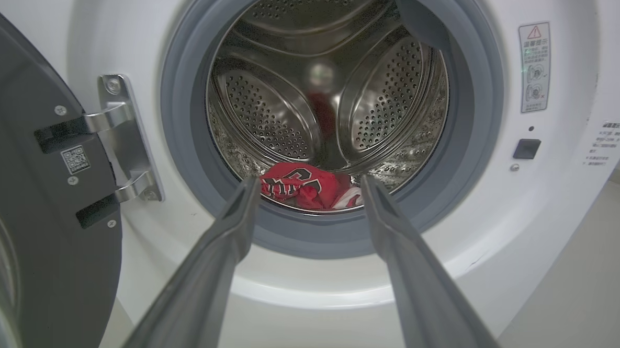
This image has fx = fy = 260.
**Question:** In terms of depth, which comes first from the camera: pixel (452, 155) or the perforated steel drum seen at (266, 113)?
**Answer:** pixel (452, 155)

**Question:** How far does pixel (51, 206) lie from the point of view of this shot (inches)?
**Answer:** 8.0

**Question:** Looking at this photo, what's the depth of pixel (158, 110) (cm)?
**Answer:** 25.8

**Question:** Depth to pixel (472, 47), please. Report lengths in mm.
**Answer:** 213

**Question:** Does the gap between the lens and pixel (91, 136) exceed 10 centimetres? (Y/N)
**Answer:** Y

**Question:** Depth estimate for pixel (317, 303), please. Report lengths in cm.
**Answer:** 38.2

